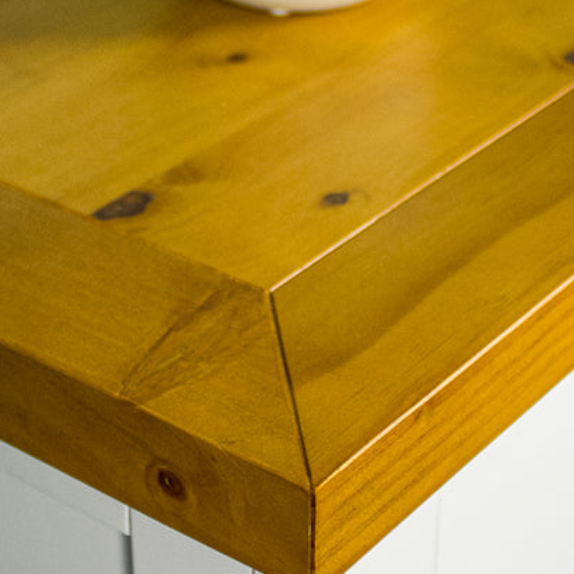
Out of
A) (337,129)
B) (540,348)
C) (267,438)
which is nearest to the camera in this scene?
(267,438)

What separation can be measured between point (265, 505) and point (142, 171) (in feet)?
0.56

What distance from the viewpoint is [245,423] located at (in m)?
0.38

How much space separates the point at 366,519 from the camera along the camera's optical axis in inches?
14.9

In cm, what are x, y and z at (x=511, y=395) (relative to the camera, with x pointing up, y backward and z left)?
(-3, -43, -7)

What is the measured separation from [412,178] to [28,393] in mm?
160

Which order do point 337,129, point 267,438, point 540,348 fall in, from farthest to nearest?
point 337,129, point 540,348, point 267,438

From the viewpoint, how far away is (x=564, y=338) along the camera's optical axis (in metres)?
0.45

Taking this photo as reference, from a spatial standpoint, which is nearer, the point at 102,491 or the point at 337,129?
the point at 102,491

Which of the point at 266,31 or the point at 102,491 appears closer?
the point at 102,491

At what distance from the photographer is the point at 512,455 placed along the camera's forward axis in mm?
470

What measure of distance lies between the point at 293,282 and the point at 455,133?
0.38ft

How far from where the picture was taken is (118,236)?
46 centimetres

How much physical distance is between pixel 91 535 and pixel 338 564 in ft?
0.36

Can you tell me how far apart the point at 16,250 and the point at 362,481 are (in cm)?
15

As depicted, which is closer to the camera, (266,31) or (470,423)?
(470,423)

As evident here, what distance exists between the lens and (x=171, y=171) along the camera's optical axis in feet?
1.63

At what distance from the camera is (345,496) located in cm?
36

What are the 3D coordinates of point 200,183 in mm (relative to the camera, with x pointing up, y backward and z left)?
(37, -491, 31)

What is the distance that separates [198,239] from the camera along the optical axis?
46 cm

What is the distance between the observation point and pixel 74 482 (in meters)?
0.44

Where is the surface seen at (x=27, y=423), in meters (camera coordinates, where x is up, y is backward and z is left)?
(-0.04, -0.42, 0.08)

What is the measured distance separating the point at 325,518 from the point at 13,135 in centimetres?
23
